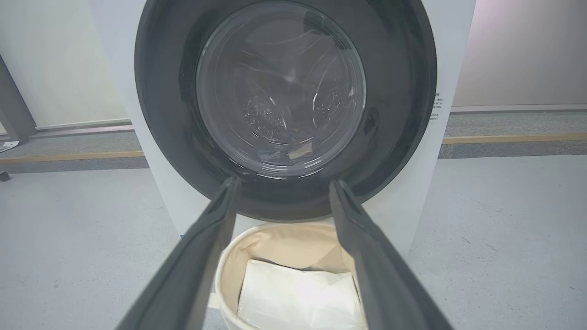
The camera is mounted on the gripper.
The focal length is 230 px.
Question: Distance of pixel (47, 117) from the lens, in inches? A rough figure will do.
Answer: 56 in.

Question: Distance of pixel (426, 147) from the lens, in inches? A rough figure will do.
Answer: 17 in.

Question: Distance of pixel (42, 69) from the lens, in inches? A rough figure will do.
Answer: 49 in.

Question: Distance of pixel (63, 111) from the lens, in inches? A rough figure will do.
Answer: 54 in.

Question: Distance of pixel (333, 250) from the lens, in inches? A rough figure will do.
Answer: 21 in.

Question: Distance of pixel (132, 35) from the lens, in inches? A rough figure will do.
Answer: 14 in.

